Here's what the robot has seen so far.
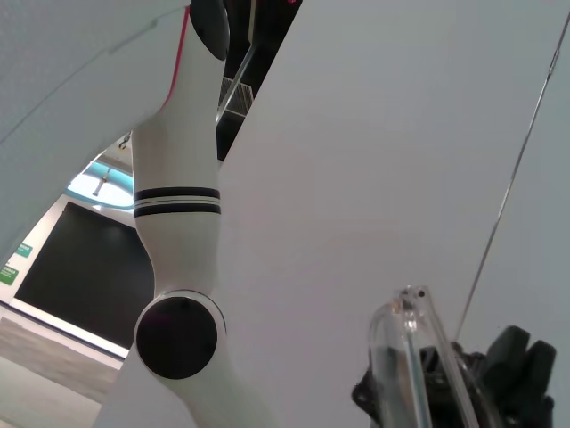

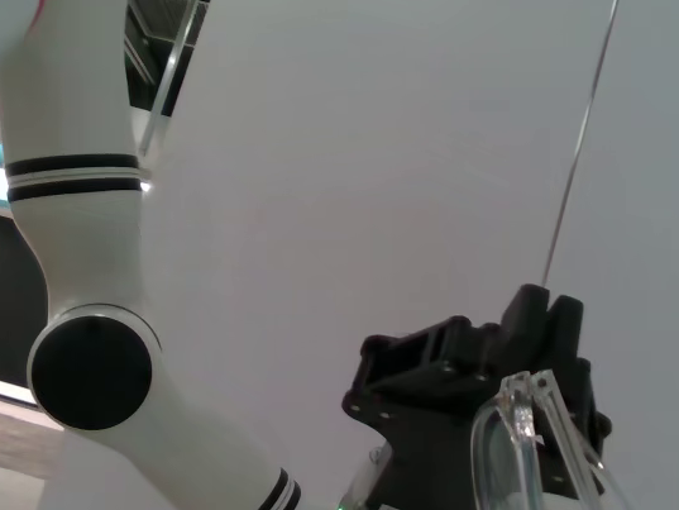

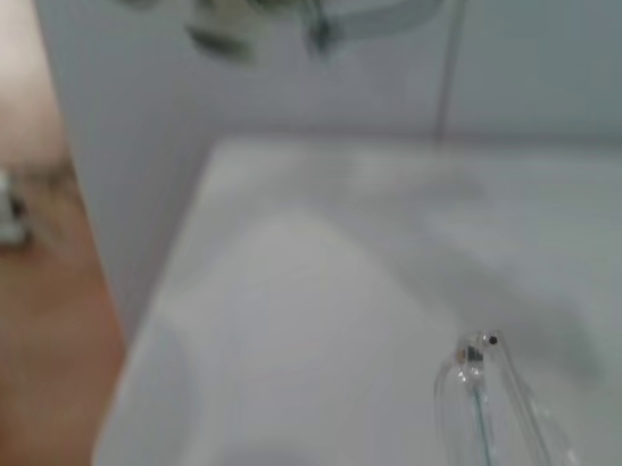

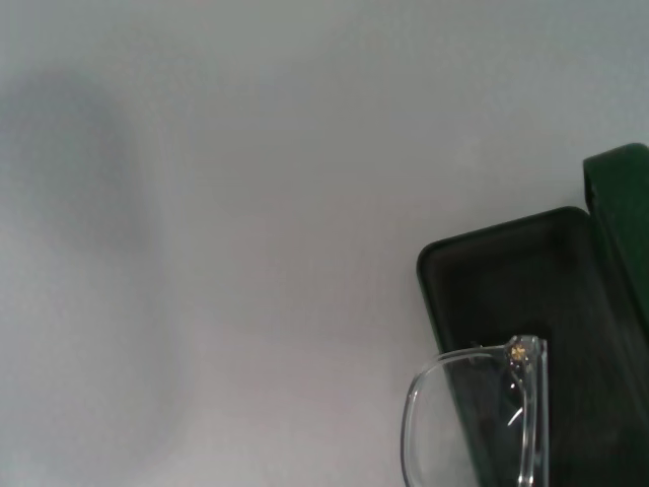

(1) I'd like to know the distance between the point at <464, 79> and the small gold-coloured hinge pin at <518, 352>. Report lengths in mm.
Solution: 112 millimetres.
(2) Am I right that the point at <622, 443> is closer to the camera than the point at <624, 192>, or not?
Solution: No.
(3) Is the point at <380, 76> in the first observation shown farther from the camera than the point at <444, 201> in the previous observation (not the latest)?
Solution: Yes.
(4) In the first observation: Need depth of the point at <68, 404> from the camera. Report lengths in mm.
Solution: 4136 millimetres.
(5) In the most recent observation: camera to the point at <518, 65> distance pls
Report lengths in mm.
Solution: 251 millimetres.
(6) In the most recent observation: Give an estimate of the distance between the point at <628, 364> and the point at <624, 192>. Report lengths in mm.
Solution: 80 millimetres.
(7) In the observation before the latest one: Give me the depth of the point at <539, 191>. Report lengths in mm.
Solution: 592 millimetres.
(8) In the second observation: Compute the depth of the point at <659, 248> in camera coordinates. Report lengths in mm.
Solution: 691 millimetres.
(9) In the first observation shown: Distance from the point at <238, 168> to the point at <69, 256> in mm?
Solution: 4752 millimetres.
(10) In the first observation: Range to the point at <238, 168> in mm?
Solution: 761 millimetres.
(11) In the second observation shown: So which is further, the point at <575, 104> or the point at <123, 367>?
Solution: The point at <575, 104>.
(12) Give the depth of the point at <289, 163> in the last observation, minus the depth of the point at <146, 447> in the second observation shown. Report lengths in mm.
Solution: -165 millimetres.
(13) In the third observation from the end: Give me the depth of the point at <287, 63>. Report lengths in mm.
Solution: 737 millimetres.
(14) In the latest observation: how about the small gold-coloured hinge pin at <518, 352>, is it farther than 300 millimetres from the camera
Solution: No.
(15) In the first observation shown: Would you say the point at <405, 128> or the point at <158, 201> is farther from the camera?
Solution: The point at <405, 128>.
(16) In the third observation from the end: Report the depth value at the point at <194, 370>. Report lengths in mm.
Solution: 703 millimetres.
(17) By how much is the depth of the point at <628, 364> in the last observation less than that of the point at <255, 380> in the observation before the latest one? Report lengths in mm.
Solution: 218 millimetres.
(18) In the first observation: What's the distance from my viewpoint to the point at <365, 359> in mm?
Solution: 689 millimetres.
